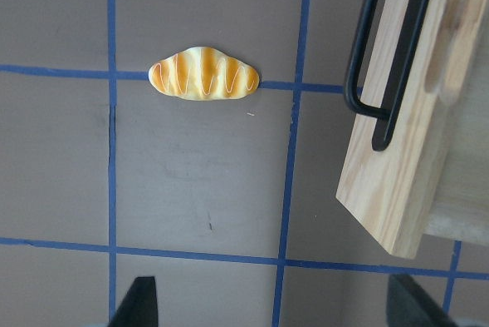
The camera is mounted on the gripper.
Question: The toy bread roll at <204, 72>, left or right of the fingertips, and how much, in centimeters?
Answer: left 6

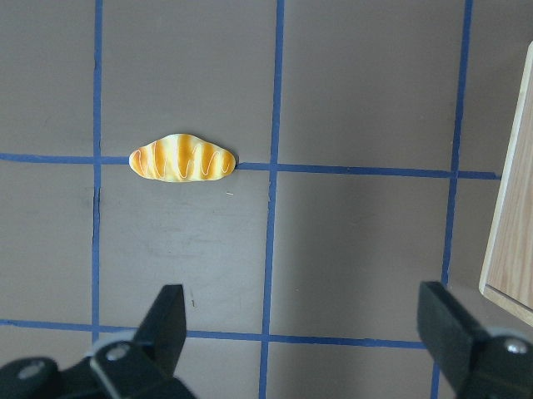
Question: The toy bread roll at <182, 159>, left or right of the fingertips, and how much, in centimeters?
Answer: left 13

